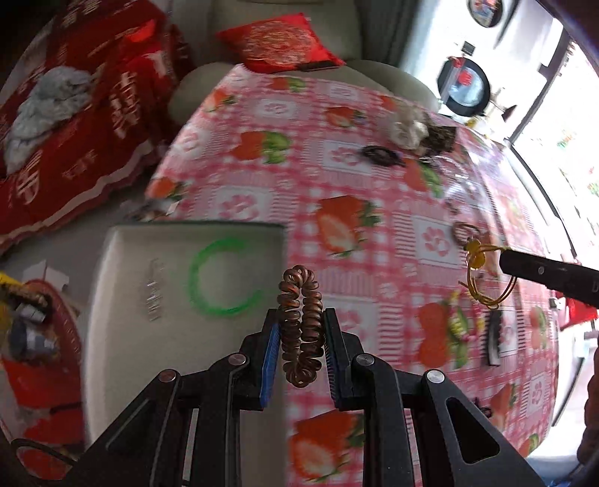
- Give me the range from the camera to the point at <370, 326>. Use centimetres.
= 21.7
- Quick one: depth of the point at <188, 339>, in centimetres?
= 18.9
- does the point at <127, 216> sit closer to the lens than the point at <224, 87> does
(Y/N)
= Y
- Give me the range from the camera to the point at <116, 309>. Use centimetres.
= 19.1
